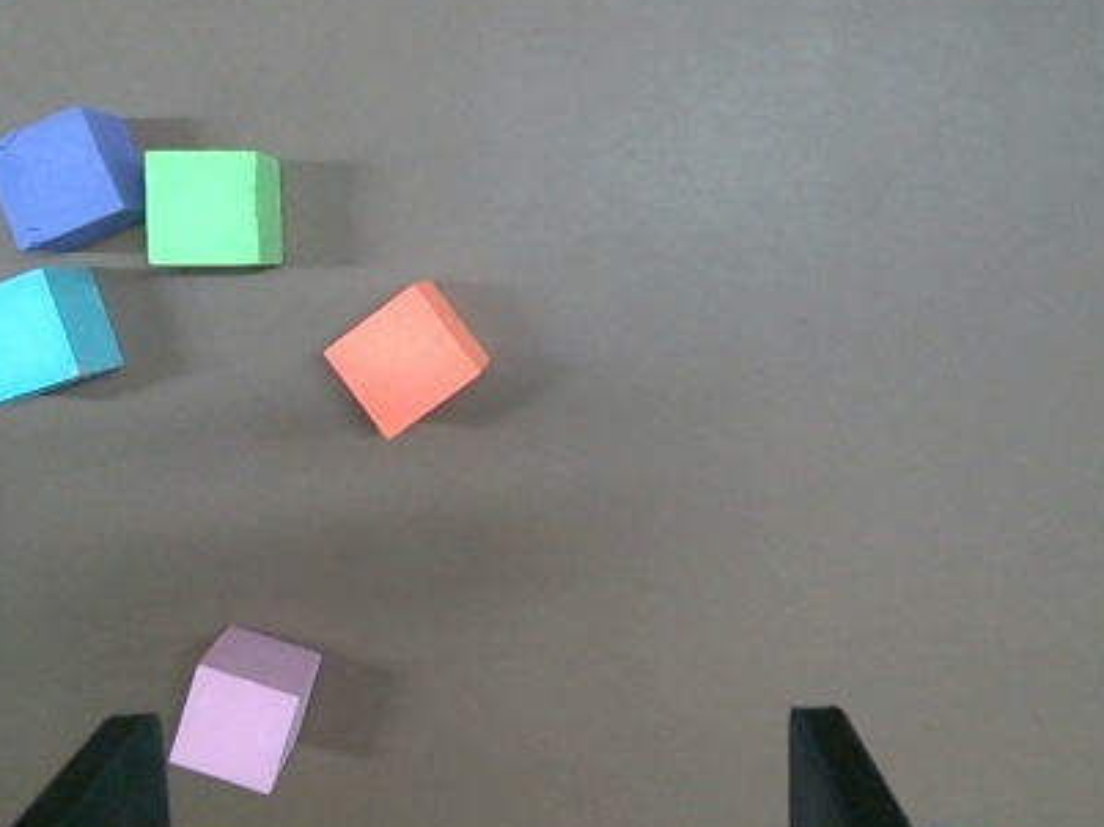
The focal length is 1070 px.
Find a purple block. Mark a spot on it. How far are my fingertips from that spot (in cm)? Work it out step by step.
Where the fingertips would meet: at (479, 727), depth ≈ 16.4 cm
Purple block: at (64, 177), depth ≈ 55.8 cm
Ahead = object depth − fingertip depth = 55.8 − 16.4 = 39.4 cm
Right of the fingertips ≈ -24.5 cm
Down from the fingertips ≈ -14.6 cm
Total distance = √(ahead² + right² + down²) = √(39.4² + (-24.5)² + (-14.6)²) = 48.6 cm
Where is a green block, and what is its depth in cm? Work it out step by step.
Pixel: (210, 199)
Edge pixels: (214, 152), (214, 265)
Span in the image = 265 − 152 = 113 px
Actual span ≈ 5.9 cm
Depth = focal length × actual span ÷ span in the image = 1070 × 5.9 ÷ 113 = 55.9 cm
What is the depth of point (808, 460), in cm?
62.2
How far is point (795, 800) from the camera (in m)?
0.14
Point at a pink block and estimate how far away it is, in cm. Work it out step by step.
Pixel: (254, 680)
Edge pixels: (221, 779), (267, 638)
Span in the image = √((267 − 221)² + (779 − 638)²) = 148 px
Actual span ≈ 7.9 cm
Depth = focal length × actual span ÷ span in the image = 1070 × 7.9 ÷ 148 = 57.1 cm
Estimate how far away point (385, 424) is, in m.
0.57
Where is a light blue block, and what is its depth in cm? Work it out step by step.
Pixel: (34, 333)
Edge pixels: (15, 279), (51, 389)
Span in the image = √((51 − 15)² + (389 − 279)²) = 116 px
Actual span ≈ 6.1 cm
Depth = focal length × actual span ÷ span in the image = 1070 × 6.1 ÷ 116 = 56.3 cm
